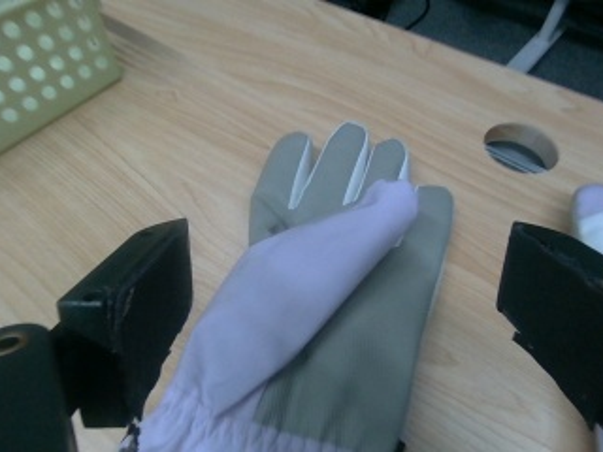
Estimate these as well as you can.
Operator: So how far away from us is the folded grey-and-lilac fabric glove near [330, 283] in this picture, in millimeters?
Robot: 179 millimeters
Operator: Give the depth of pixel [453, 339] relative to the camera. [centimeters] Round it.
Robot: 21 centimeters
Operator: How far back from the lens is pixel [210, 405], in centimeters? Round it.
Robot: 16 centimeters
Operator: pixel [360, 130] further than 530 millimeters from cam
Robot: nope
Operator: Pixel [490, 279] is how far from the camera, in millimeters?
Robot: 225 millimeters
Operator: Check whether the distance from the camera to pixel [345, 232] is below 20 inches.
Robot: yep
